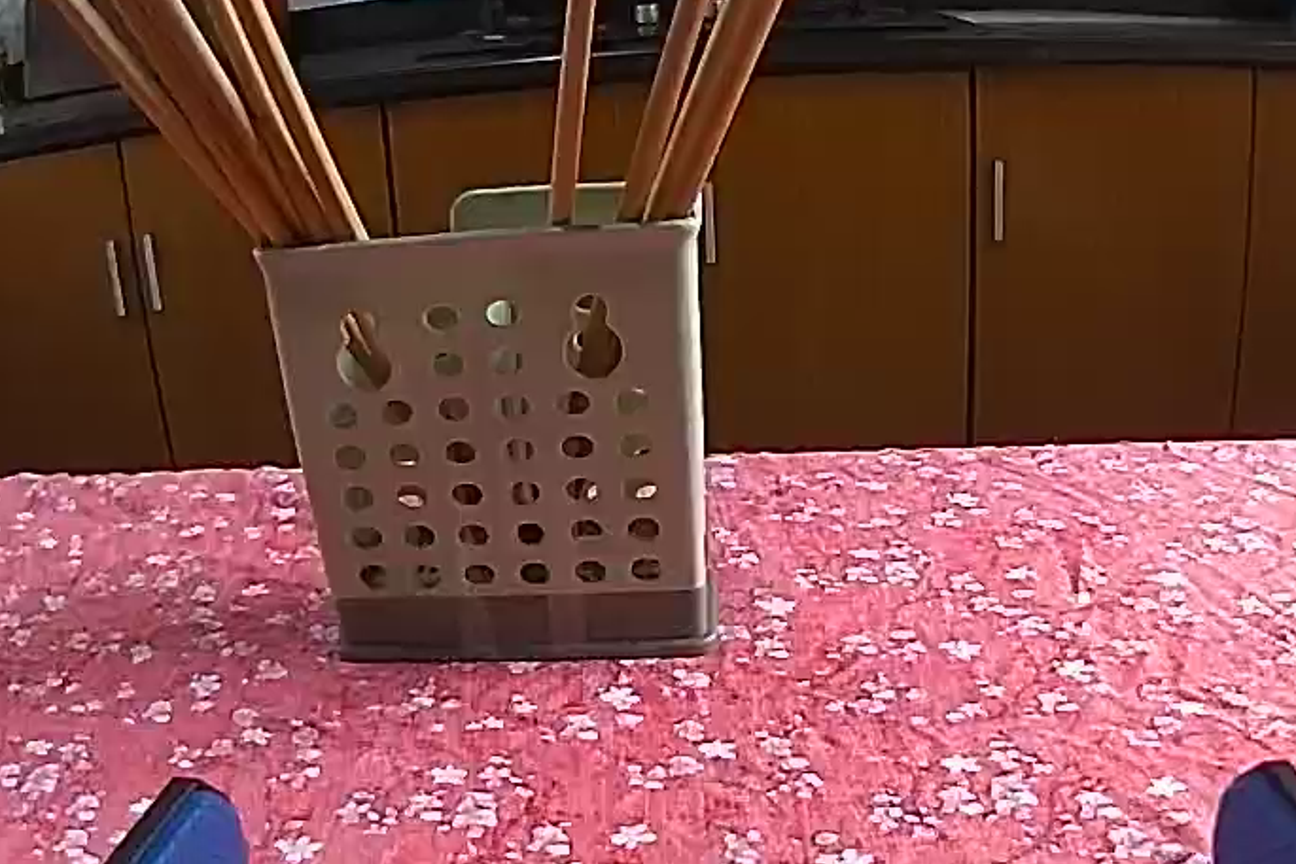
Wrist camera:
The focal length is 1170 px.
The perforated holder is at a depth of 13.3 inches.
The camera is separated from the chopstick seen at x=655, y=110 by 11.7 inches.
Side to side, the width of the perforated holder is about 4.9 inches.
